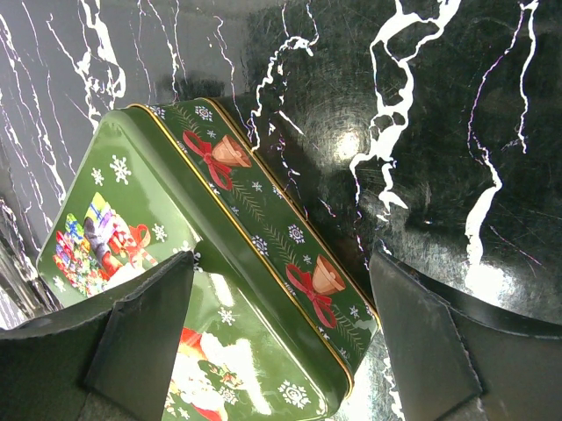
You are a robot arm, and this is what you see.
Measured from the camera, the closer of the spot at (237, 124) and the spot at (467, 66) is the spot at (467, 66).
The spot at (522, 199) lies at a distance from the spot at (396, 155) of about 51 mm.
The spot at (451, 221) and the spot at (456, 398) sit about 89 mm from each other.
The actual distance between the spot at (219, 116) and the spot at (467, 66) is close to 117 mm.
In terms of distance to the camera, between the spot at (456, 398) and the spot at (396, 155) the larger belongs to the spot at (396, 155).
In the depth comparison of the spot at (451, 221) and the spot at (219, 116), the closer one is the spot at (451, 221).
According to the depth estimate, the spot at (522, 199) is 132 mm from the camera.
